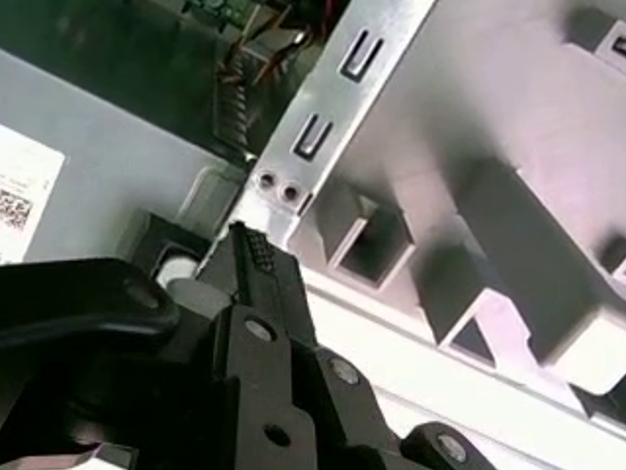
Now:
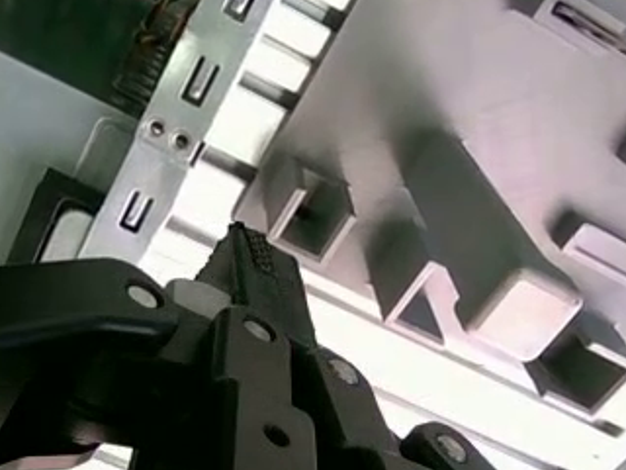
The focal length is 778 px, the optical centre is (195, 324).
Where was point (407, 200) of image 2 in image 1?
[461, 227]
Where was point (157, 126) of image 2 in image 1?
[267, 178]
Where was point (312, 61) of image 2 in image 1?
hidden
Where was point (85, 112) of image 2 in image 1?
[190, 161]
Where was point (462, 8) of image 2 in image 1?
[521, 42]
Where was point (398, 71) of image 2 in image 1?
[455, 102]
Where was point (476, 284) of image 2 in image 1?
[549, 320]
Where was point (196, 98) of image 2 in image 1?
[307, 153]
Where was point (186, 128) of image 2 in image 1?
[296, 180]
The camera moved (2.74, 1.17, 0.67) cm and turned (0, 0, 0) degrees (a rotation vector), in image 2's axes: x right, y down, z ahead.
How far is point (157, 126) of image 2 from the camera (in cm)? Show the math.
Match in image 1: (267, 178)
Lens distortion: small
With the camera's turn undone = (267, 178) rotated by (0, 0, 0) degrees = (267, 178)
Disparity in x = 267 - 157 = 110 px
Pixels from centre = 267 - 195 = 72 px
Depth = (focal length · move right - pixels from centre · move ahead) / disparity = (778 · 2.74 - 72 · 0.67) / 110 = (2131.72 - 48.24) / 110 = 2083.48 / 110 = 18.9 cm
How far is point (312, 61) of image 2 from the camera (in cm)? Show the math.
Match in image 1: hidden, so can't triangulate
Depth by eye ≈ 34.6 cm
